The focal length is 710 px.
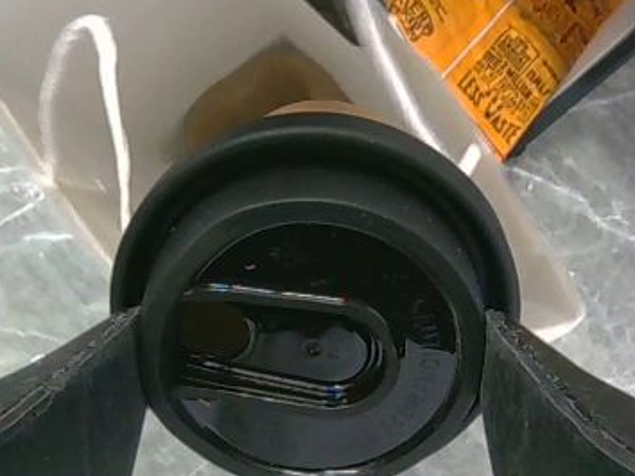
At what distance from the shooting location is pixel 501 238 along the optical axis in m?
0.145

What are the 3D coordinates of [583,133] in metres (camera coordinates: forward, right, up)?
(0.589, 0.225, 0.088)

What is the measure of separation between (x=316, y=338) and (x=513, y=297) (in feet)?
0.140

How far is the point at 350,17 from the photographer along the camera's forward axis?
233 millimetres

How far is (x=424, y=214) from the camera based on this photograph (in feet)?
0.450

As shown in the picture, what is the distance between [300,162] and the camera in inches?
5.51

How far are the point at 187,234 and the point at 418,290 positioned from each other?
46 mm

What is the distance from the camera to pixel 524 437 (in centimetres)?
11.2

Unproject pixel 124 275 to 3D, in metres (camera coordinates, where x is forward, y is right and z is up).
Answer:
(0.148, -0.040, -0.008)

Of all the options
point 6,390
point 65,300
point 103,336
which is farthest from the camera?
point 65,300

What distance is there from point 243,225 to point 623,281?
50.5 centimetres

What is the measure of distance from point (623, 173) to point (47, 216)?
0.455 metres

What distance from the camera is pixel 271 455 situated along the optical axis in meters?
0.155

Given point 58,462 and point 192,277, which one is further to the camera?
point 192,277

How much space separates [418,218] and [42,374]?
71mm

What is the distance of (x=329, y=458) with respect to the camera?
0.506 feet

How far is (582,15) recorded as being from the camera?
0.551 m

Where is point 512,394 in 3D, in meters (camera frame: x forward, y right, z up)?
(0.120, 0.033, -0.027)

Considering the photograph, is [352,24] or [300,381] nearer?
[300,381]

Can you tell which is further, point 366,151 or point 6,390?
point 366,151

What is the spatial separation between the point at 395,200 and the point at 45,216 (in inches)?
15.54

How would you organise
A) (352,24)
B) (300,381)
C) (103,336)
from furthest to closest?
(352,24), (300,381), (103,336)

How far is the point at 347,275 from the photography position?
0.456 feet
